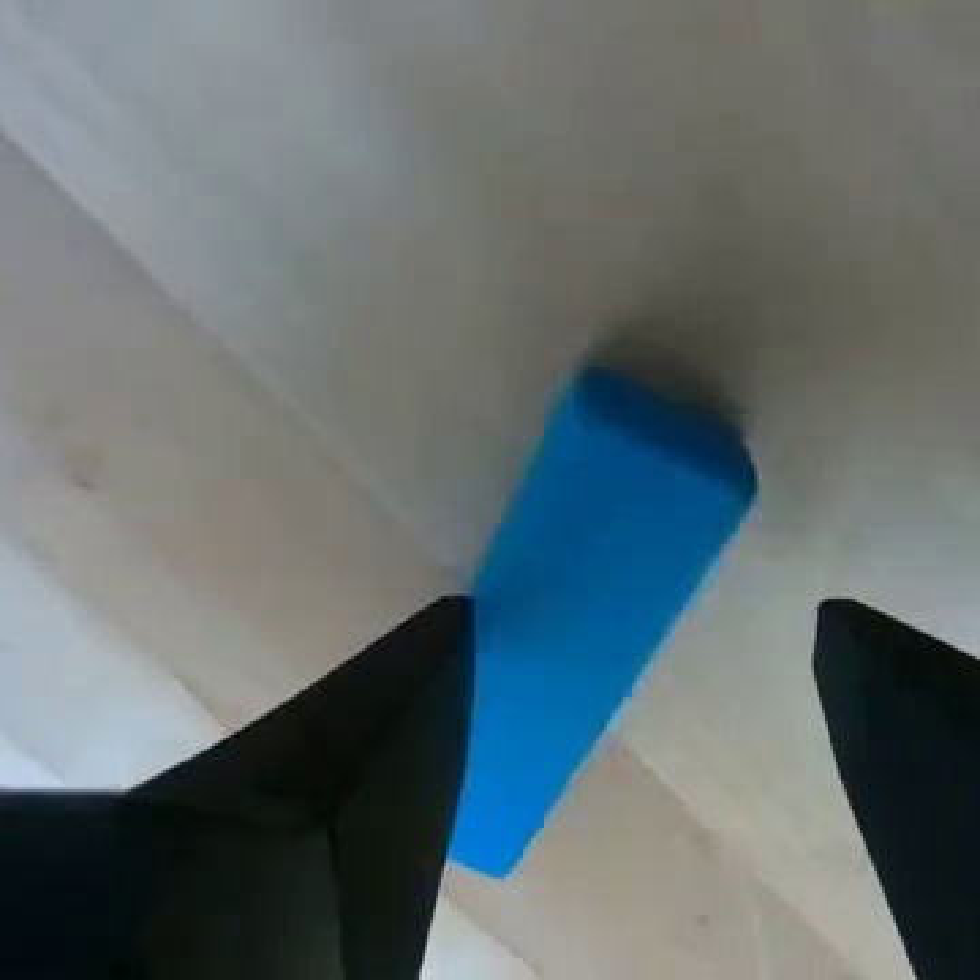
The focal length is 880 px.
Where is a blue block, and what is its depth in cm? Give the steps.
Location: (602, 611)
Opposite edges: (473, 582), (646, 669)
Apparent span = √((646 - 473)² + (669 - 582)²) = 194 px
Actual span ≈ 2.5 cm
Distance = focal length × actual span / apparent span = 880 × 2.5 / 194 = 11.3 cm
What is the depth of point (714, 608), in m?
0.125
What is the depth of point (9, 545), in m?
0.130
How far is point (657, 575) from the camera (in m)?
0.109
